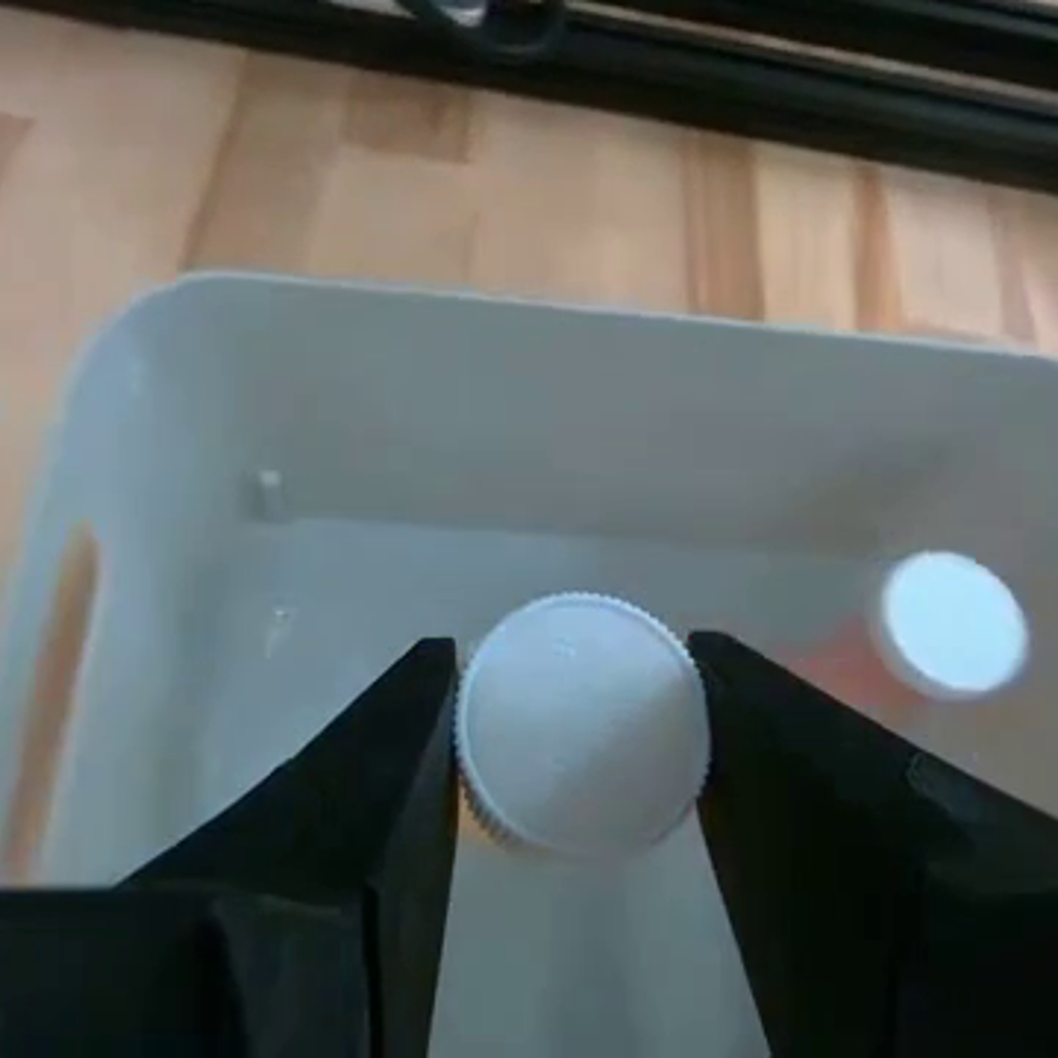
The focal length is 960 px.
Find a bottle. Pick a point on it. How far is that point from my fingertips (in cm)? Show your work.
Where the fingertips would meet: pixel (590, 687), depth ~ 10.9 cm
Bottle: pixel (580, 721), depth ~ 9.6 cm
Ahead = object depth - fingertip depth = 9.6 - 10.9 = -1.3 cm
Right of the fingertips ~ -0.2 cm
Down from the fingertips ~ 0.1 cm
Total distance = sqrt(ahead**2 + right**2 + down**2) = sqrt((-1.3)**2 + (-0.2)**2 + 0.1**2) = 1.3 cm
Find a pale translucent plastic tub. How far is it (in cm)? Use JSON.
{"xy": [154, 380], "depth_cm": 16.2}
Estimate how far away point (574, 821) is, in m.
0.092
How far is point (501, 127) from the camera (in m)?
0.297
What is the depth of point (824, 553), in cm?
23.6
